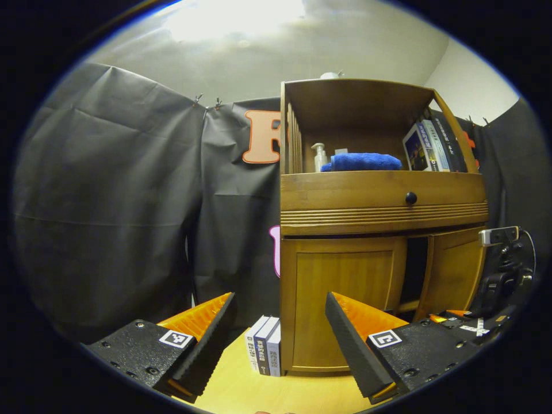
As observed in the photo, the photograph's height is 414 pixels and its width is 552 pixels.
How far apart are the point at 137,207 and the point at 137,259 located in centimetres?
18.2

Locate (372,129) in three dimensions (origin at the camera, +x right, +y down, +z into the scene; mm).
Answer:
(439, -407, 695)

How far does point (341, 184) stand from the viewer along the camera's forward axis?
1.184 feet

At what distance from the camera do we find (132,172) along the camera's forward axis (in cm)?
45.3

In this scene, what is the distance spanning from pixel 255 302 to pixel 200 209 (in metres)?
0.503

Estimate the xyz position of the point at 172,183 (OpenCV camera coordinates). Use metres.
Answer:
(-0.380, -0.100, 0.598)

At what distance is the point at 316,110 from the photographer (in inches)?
25.70

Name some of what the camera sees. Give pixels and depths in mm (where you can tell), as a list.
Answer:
- wooden floor [259,393]
- blue towel [364,162]: 383 mm
- wooden shoe cabinet [380,201]: 332 mm
- knobbed drawer [411,198]: 303 mm

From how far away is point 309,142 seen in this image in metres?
0.789

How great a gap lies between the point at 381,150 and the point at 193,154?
0.820 meters

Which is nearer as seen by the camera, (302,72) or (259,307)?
(259,307)

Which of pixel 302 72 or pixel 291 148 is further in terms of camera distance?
pixel 302 72

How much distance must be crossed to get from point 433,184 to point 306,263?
354 mm

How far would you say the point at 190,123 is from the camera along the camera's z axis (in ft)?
2.410

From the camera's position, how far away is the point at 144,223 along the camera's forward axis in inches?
18.37

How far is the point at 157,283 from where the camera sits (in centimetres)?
45.7

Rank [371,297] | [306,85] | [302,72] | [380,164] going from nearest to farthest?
[371,297] < [380,164] < [306,85] < [302,72]

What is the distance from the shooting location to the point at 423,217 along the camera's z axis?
0.297 m
